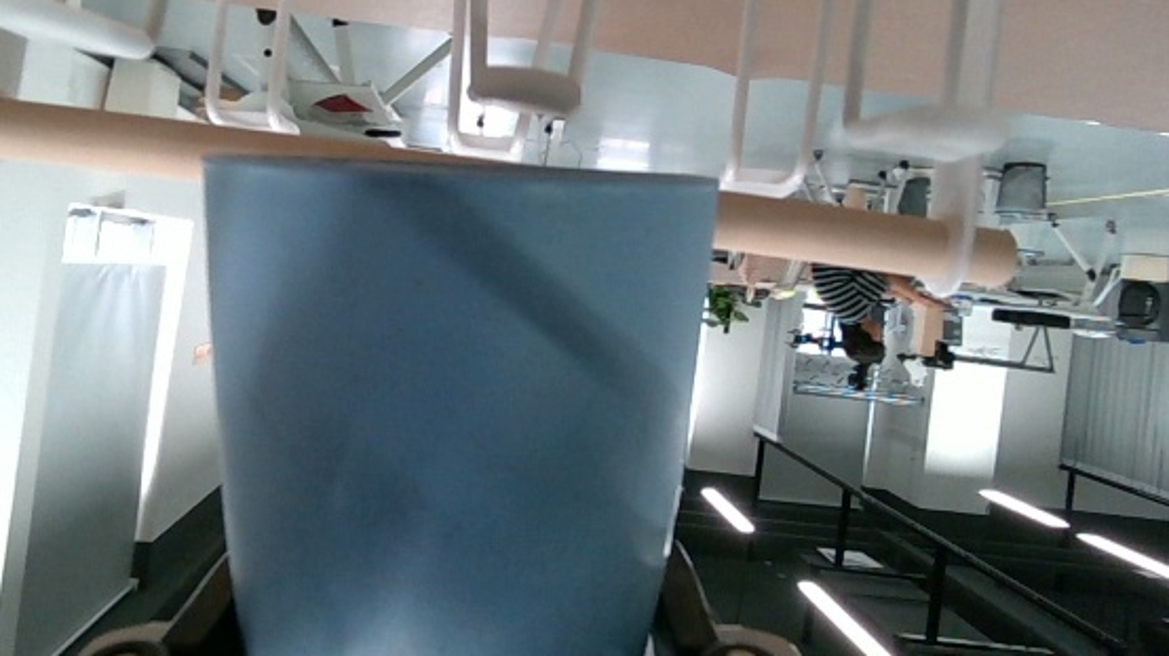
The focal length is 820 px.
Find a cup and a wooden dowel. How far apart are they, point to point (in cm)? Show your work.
Cup: pixel (465, 462), depth ≈ 10.2 cm
Wooden dowel: pixel (64, 136), depth ≈ 17.4 cm
Difference across the image ≈ 10.4 cm
Depth difference = 17.4 - 10.2 = 7.2 cm
Distance = √(difference across the image² + depth difference²) = √(10.4² + 7.2²) = 12.6 cm
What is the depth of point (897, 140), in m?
0.139
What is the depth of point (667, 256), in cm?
10.5
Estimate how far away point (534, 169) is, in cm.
9.5
